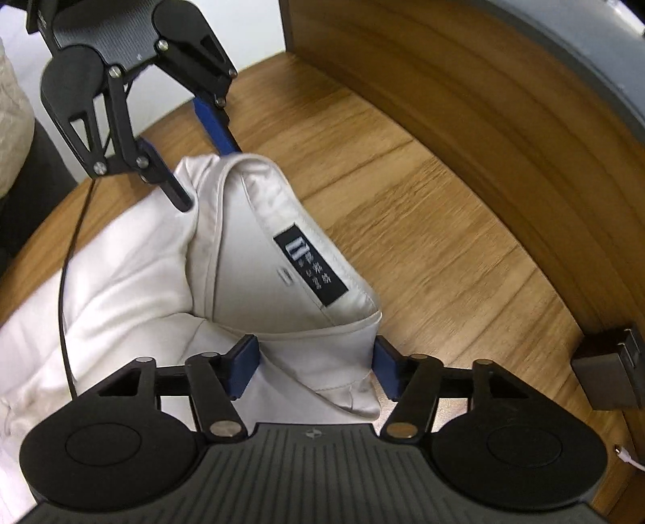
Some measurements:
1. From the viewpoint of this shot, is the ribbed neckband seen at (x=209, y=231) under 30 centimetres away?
Yep.
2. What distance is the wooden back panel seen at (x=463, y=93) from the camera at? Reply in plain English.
Around 15.6 centimetres.
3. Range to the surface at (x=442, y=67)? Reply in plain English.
The camera is 15.4 centimetres from the surface at (x=442, y=67).
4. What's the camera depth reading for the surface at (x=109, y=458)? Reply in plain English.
Approximately 3.8 centimetres.
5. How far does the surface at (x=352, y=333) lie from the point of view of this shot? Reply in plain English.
Approximately 13.8 centimetres.
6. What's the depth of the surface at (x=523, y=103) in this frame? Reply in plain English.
Close to 12.4 centimetres.
